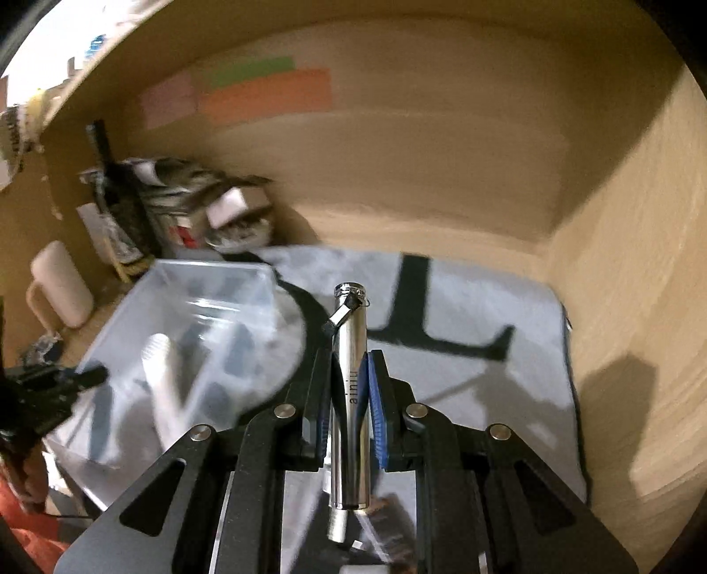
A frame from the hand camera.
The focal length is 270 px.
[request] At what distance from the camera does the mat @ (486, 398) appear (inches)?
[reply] 8.5
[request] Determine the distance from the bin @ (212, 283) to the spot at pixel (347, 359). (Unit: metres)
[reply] 0.231
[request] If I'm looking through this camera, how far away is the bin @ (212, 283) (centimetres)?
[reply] 28.3
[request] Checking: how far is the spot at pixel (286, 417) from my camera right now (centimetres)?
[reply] 7.5
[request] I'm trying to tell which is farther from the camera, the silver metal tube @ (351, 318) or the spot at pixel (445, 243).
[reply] spot at pixel (445, 243)
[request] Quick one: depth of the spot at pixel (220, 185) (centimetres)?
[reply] 35.0
